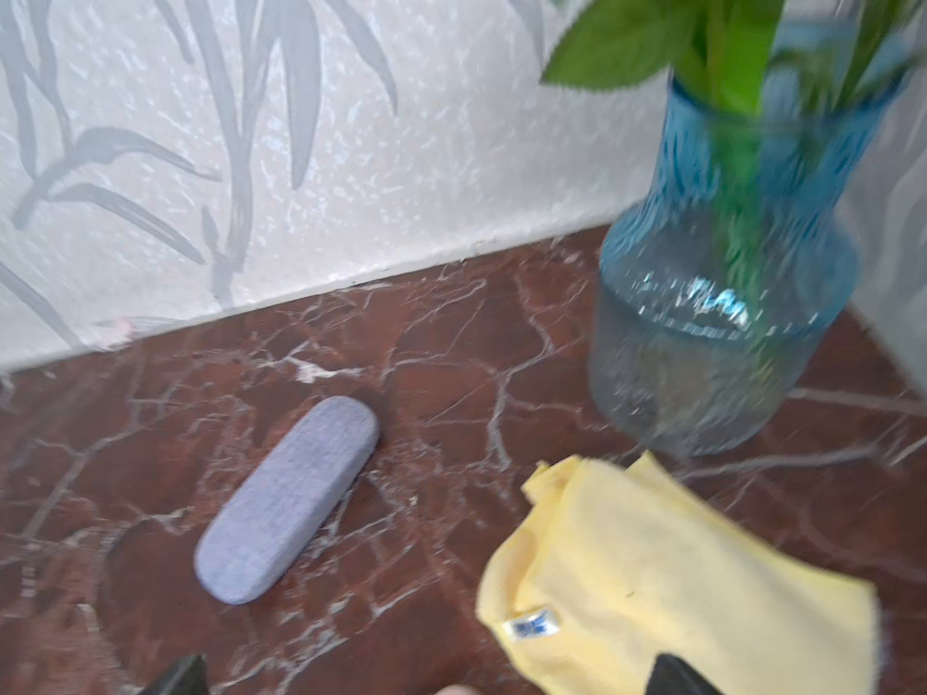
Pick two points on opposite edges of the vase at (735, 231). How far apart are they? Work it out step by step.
True span ≈ 20.1 cm
Opposite edges: (685, 455), (771, 75)
Span in the image = √((771 - 685)² + (455 - 75)²) = 390 px
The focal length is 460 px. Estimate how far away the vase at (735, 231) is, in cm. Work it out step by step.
Depth = focal length × true span / span in the image = 460 × 20.1 / 390 = 23.7 cm
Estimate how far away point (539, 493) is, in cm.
31.1
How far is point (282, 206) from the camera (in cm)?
45.6
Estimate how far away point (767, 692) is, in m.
0.217
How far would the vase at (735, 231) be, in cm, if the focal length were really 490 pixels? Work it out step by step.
Depth = focal length × true span / span in the image = 490 × 20.1 / 390 = 25.3 cm
